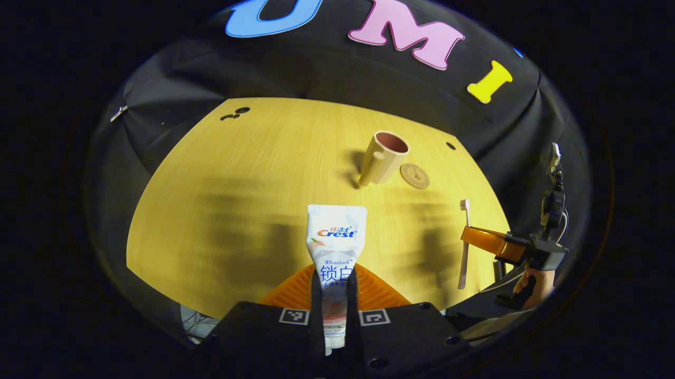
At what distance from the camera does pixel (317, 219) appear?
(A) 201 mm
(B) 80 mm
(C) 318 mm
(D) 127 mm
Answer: (D)
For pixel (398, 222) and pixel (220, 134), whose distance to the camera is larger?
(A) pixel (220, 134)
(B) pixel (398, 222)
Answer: (A)
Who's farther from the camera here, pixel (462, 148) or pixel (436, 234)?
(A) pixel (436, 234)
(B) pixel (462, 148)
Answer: (B)
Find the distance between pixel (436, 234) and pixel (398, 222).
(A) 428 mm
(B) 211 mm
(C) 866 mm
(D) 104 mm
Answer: (D)
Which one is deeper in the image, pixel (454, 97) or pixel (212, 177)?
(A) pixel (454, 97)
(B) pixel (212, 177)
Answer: (A)
